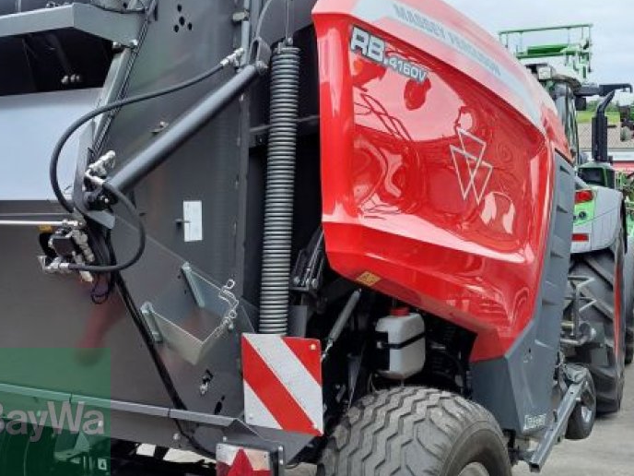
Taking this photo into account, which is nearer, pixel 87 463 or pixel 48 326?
pixel 48 326

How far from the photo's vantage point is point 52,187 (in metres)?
2.10

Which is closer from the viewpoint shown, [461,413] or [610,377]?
[461,413]

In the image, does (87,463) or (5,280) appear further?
(87,463)

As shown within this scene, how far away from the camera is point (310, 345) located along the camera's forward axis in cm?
250

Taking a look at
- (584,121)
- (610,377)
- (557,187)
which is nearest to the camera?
(557,187)

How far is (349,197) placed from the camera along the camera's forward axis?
97.0 inches

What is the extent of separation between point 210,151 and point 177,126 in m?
0.23

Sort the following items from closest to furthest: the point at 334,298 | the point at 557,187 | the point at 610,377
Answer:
the point at 334,298, the point at 557,187, the point at 610,377

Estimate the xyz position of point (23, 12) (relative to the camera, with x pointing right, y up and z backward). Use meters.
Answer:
(-0.82, 0.63, -2.39)

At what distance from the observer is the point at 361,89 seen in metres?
2.51

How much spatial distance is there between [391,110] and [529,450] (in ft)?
5.80

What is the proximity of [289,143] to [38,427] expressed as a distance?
1.68m

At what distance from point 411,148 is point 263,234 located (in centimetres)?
54

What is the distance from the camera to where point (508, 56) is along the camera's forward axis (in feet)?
11.4

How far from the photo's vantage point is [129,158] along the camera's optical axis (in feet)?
7.35

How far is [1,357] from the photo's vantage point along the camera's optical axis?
2677mm

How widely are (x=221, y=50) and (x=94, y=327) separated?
878 millimetres

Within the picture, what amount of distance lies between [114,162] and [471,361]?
5.70ft

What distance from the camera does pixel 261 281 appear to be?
8.76 feet

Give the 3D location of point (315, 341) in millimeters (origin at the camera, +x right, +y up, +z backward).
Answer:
(-4, -302, -2489)

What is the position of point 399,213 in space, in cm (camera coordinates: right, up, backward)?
(25, 8, -264)

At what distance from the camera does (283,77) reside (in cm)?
262
